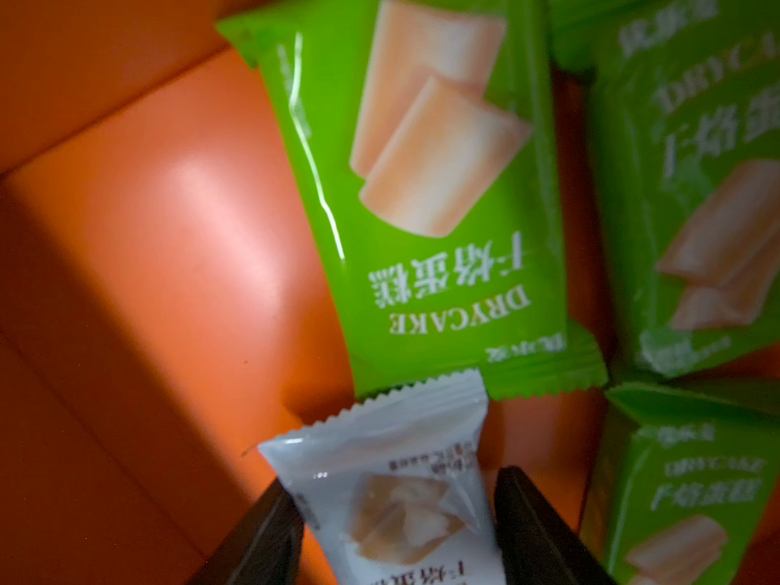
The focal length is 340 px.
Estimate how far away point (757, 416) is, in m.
0.084
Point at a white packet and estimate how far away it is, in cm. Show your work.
Pixel: (377, 472)
Edges: (299, 509), (484, 490)
Apparent size = √((484 - 299)² + (509 - 490)²) = 186 px
Real size ≈ 4.5 cm
Depth = focal length × real size / apparent size = 340 × 4.5 / 186 = 8.2 cm
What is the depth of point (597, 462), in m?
0.100
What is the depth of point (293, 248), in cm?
8.1
